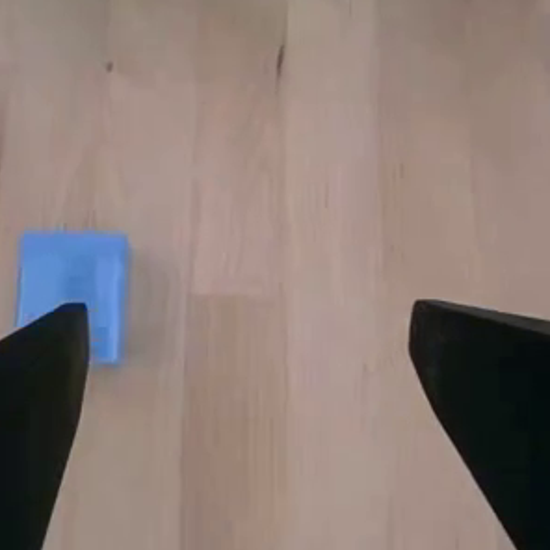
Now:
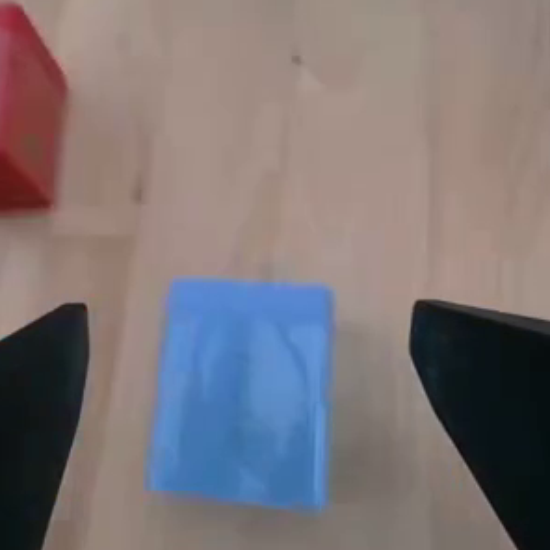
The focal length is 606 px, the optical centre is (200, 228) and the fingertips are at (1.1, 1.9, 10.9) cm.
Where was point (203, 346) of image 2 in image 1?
[47, 277]
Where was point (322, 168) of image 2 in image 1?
[125, 149]
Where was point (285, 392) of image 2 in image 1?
[97, 300]
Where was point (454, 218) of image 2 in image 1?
[208, 187]
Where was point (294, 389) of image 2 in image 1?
[102, 298]
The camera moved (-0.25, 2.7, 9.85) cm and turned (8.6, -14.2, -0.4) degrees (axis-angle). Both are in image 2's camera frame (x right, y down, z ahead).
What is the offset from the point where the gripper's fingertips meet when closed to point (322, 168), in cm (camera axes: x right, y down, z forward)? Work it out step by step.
Same point in image 1: (125, 149)
Lens distortion: small
Without the rotation = (125, 149) rotated by (-8.6, 14.2, 0.4) degrees = (276, 241)
Parallax in y = 241 - 168 = 73 px
Pixels from centre = 241 - 228 = 13 px
Depth = (focal length * move down - pixels from centre * move ahead) / parallax = (606 * 2.7 - 13 * 9.85) / 73 = (1636.2 - 128.05) / 73 = 1508.15 / 73 = 20.7 cm
Right of the camera = (x - centre x) * depth / focal length = (322 - 200) * 20.7 / 606 = 4.2 cm
Down from the camera = (y - centre y) * depth / focal length = (168 - 228) * 20.7 / 606 = -2.0 cm
From the fingertips = (right, down, depth) - fingertips = (4.2, -2.0, 20.7) - (1.1, 1.9, 10.9) = (3.1, -3.9, 9.8) cm
Would closing now pinch that exact spot? no
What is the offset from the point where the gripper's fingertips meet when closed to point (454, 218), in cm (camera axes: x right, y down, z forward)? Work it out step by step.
Same point in image 1: (208, 187)
Lens distortion: small
Without the rotation = (208, 187) rotated by (-8.6, 14.2, 0.4) degrees = (362, 279)
Parallax in x = 362 - 454 = -92 px
Pixels from centre = 362 - 200 = 162 px
Depth = (focal length * move right - pixels from centre * move ahead) / parallax = (606 * (-0.25) - 162 * 9.85) / (-92) = (-151.5 - 1595.7) / (-92) = -1747.2 / (-92) = 19.0 cm
Right of the camera = (x - centre x) * depth / focal length = (454 - 200) * 19.0 / 606 = 8.0 cm
Down from the camera = (y - centre y) * depth / focal length = (218 - 228) * 19.0 / 606 = -0.3 cm
From the fingertips = (right, down, depth) - fingertips = (8.0, -0.3, 19.0) - (1.1, 1.9, 10.9) = (6.9, -2.2, 8.1) cm
Would closing now pinch that exact spot? no
